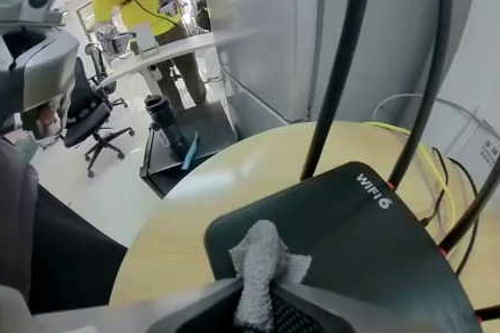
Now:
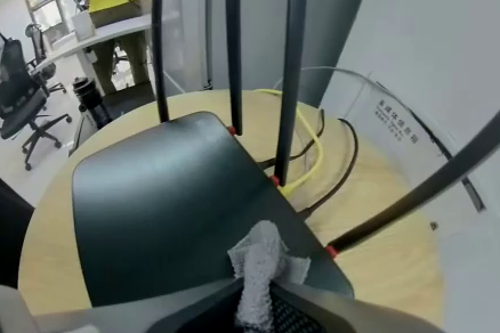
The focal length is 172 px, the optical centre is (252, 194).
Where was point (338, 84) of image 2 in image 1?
[439, 117]
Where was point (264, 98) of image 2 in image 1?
[380, 134]
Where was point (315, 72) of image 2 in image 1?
[400, 95]
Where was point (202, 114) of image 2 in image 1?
[358, 165]
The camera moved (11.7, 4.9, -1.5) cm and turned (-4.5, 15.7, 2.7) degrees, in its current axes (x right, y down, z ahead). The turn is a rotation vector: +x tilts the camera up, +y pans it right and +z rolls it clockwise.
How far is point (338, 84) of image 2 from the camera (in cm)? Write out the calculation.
In image 1: (439, 117)
Lens distortion: too large to triangulate
Depth by eye ~ 34.0 cm
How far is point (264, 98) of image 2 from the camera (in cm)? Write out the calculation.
In image 1: (380, 134)
Lens distortion: too large to triangulate
Depth by eye ~ 30.0 cm
